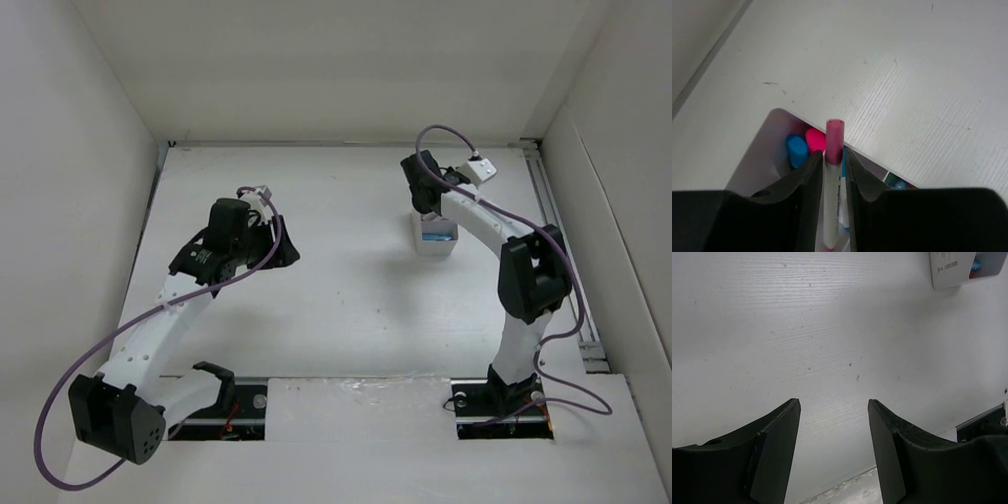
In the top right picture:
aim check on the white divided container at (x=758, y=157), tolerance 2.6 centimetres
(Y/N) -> N
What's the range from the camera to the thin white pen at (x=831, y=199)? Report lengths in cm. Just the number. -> 15.1
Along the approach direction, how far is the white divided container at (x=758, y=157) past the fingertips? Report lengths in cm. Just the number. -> 0.9
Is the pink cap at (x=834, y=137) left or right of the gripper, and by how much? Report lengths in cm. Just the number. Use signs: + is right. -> 0.1
